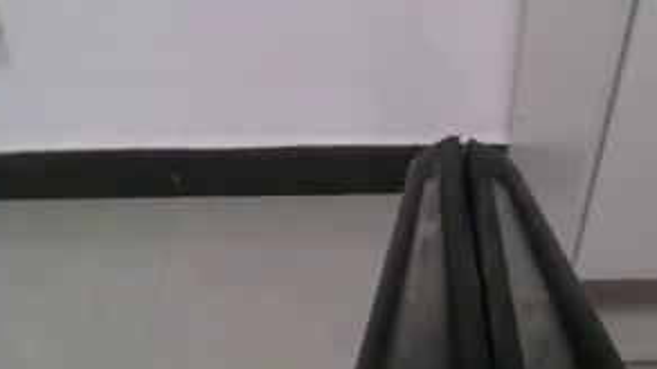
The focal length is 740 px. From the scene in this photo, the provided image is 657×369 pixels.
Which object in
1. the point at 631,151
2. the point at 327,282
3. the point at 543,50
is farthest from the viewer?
the point at 327,282

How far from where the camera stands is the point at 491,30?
0.80 m

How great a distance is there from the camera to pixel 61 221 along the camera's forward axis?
0.92 metres

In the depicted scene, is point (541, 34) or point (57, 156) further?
point (57, 156)

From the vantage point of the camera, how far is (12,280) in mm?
870

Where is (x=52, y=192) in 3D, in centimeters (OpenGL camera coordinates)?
(-33.6, -1.0, -93.5)

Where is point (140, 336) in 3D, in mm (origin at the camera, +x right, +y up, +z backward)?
(-201, -164, -810)

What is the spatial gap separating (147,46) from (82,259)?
10.36 inches

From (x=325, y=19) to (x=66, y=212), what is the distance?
40.6cm

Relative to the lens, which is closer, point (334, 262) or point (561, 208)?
point (561, 208)

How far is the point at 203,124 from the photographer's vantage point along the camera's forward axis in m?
0.88

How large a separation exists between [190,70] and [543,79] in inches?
15.27

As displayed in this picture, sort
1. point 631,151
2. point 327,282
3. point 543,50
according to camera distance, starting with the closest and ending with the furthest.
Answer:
point 631,151
point 543,50
point 327,282

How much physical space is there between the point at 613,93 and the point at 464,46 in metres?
0.31

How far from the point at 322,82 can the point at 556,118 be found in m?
0.29

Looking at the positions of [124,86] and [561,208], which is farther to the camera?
[124,86]

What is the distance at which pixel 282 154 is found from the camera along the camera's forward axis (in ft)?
2.96

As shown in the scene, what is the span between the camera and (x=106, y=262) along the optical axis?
0.88m

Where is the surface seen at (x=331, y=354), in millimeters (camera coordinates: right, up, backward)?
(4, -181, -784)

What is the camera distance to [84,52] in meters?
0.83

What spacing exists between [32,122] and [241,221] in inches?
10.41

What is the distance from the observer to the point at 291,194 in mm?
935

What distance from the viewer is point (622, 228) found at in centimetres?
61.3
